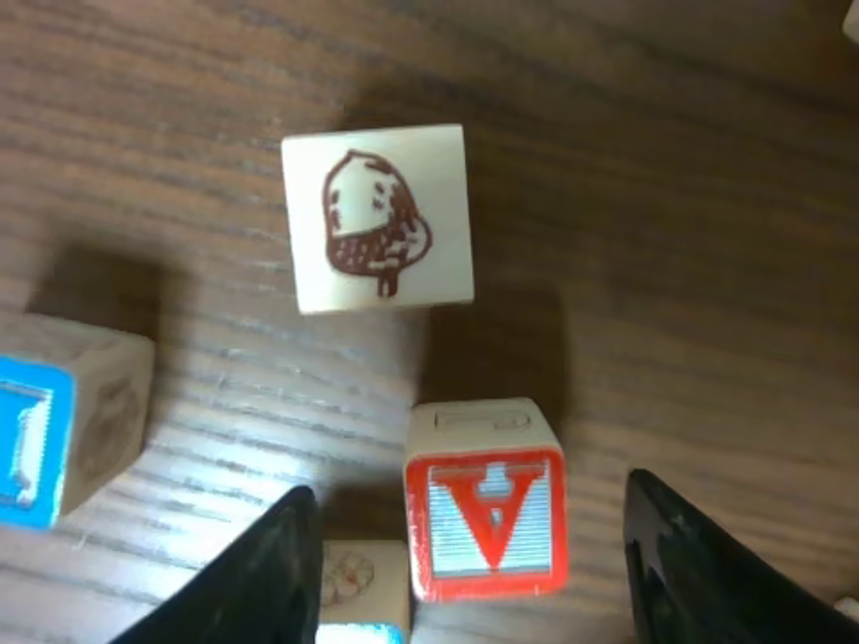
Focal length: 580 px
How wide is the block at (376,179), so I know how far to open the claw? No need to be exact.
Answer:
3 cm
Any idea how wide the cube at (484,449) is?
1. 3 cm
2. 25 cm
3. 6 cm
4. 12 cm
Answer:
1
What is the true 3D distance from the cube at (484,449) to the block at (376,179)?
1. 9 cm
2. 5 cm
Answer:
2
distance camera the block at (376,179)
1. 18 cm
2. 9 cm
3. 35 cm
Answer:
2
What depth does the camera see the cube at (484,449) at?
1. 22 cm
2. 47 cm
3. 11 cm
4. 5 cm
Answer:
3
